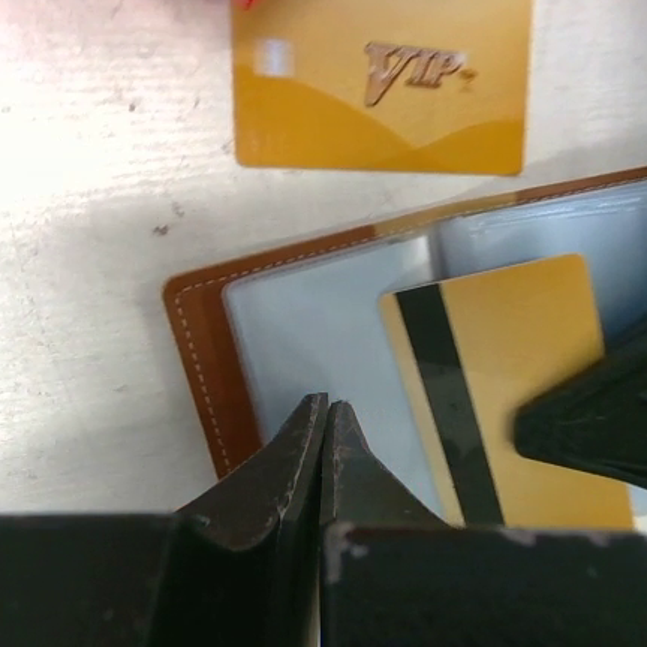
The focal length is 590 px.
In a list sorted by increasing x-coordinate, would an object exactly at the image centre come before or after the gold credit card located at <481, 342>?
Before.

Is a right pan the correct fix for the gold credit card located at <481, 342> being off-centre?
Yes.

